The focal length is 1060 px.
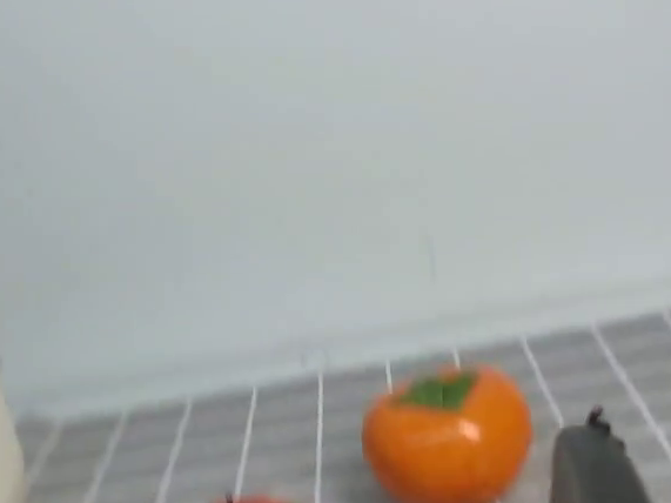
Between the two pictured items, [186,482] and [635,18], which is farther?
[635,18]

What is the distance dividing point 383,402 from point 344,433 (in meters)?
0.11

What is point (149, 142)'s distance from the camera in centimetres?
74.5

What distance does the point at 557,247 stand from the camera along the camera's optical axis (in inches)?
30.63

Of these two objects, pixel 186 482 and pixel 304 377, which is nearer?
pixel 186 482

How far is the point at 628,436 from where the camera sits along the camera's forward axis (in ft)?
1.97

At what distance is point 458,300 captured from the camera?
788 mm

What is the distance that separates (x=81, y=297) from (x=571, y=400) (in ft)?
1.18

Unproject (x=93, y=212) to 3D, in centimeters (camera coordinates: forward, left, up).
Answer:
(76.2, 17.5, 2.8)

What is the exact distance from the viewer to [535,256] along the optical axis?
780 millimetres

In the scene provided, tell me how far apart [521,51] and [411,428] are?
307 mm

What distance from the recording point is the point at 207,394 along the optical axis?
0.78 metres

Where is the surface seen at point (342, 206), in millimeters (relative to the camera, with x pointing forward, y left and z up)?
(765, -5, 33)

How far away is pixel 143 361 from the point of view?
2.613 feet

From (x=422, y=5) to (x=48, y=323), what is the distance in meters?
0.36

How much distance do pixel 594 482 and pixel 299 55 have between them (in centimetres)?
65.0

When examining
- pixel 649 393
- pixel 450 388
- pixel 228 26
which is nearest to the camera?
pixel 450 388

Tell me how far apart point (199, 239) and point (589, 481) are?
0.68 metres

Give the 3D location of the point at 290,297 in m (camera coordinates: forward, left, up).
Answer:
(0.786, 0.033, -0.034)

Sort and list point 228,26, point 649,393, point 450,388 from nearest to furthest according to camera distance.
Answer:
1. point 450,388
2. point 649,393
3. point 228,26

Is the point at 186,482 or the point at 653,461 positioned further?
the point at 186,482

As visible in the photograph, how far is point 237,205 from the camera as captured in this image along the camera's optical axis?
0.76m

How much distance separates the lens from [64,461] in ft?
2.37
